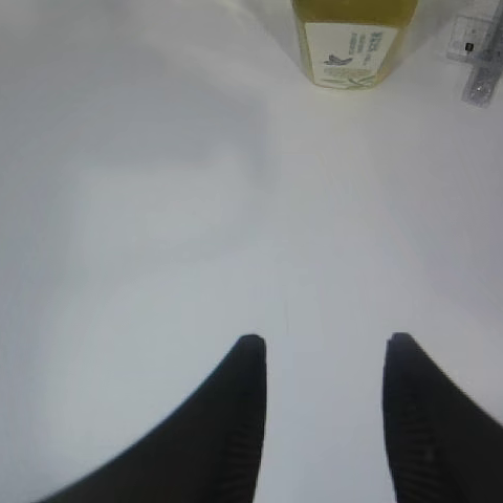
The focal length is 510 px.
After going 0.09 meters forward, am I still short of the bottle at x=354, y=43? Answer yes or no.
yes

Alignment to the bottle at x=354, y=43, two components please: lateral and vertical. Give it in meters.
right by 0.016 meters; up by 0.069 meters

